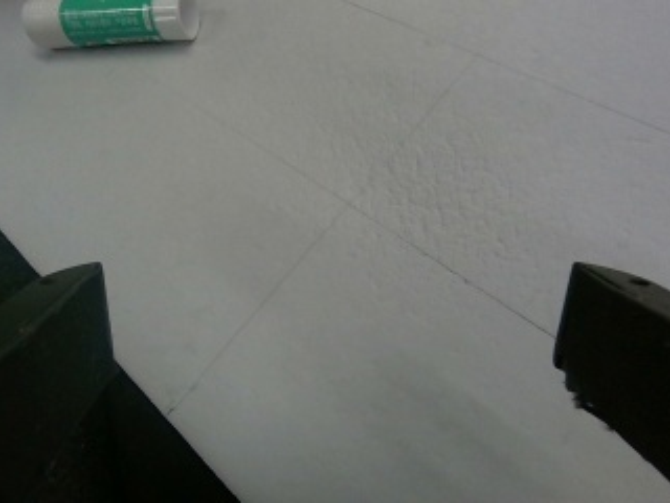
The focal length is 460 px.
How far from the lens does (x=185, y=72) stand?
0.232 meters

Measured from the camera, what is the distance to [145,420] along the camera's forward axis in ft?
0.540

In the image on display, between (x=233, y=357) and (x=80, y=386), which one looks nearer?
(x=80, y=386)

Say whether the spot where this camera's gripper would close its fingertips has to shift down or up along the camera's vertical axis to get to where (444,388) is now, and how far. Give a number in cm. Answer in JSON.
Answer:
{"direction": "down", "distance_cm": 4.0}

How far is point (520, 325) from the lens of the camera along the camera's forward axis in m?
0.163

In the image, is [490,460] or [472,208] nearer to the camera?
[490,460]

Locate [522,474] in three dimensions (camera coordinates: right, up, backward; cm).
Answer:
(5.7, -6.9, -14.6)

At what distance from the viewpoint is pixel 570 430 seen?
0.149 meters

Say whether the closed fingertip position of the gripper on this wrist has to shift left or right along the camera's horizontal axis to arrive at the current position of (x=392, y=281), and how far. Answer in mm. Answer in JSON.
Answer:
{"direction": "right", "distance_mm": 24}

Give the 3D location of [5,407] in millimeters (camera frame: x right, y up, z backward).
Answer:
(-43, -20, -55)

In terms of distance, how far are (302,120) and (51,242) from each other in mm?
131

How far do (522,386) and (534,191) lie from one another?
0.241 feet

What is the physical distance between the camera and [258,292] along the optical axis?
0.179 metres

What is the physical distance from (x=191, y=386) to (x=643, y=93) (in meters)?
0.211

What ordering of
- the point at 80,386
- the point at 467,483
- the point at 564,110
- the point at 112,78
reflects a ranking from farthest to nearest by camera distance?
the point at 112,78 → the point at 564,110 → the point at 467,483 → the point at 80,386

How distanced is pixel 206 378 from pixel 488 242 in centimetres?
11.8

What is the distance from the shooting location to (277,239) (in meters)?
0.187

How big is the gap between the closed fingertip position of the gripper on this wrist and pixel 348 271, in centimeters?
6.6

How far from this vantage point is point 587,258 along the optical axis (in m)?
0.169

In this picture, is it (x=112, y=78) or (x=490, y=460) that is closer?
(x=490, y=460)

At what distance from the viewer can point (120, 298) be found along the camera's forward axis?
0.185m

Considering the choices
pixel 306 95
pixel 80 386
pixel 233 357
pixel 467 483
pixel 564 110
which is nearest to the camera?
pixel 80 386

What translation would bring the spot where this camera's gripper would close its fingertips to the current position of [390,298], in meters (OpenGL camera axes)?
(0.022, -0.011, -0.059)

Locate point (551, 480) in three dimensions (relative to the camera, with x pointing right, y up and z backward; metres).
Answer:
(0.065, -0.070, -0.144)

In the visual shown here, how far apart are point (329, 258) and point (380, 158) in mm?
50

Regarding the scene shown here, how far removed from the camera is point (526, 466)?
0.480 ft

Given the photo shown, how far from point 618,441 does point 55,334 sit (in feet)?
0.518
